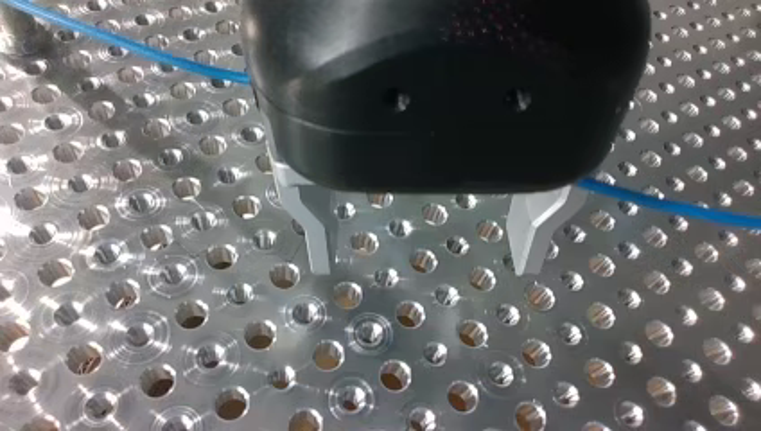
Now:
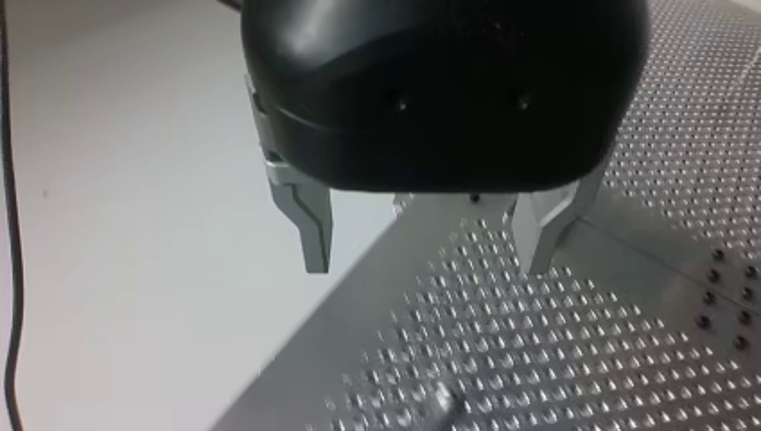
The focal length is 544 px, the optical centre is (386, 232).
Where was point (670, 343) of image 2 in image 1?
out of view
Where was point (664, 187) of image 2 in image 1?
out of view
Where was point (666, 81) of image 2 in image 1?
out of view
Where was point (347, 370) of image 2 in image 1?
out of view
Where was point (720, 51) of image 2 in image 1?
out of view
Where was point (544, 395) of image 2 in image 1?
out of view
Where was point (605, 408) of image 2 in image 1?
out of view
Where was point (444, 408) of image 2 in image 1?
out of view
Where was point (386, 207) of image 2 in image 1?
out of view
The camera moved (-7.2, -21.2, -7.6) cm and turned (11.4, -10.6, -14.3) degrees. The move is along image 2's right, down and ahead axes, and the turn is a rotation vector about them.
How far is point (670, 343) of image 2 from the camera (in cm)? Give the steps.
Match in image 1: out of view, so can't triangulate
Estimated depth ≈ 42.8 cm
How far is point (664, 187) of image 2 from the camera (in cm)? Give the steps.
Match in image 1: out of view, so can't triangulate
Estimated depth ≈ 56.0 cm
